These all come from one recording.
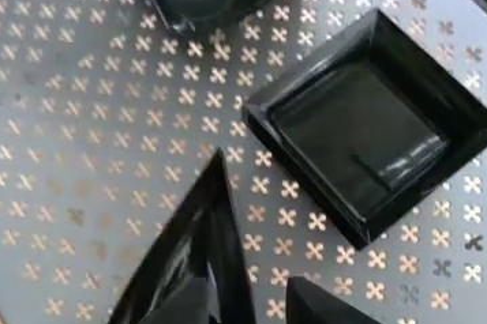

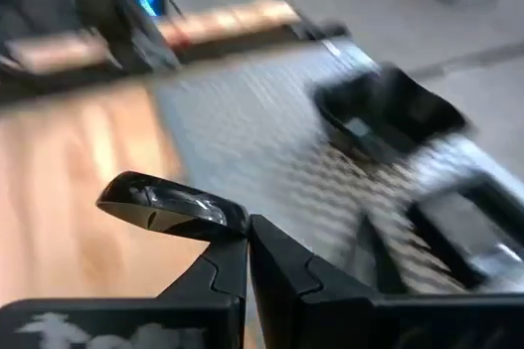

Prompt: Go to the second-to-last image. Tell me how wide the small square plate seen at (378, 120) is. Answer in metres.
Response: about 0.063 m

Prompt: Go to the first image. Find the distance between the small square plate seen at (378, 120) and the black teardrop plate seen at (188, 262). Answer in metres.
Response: about 0.081 m

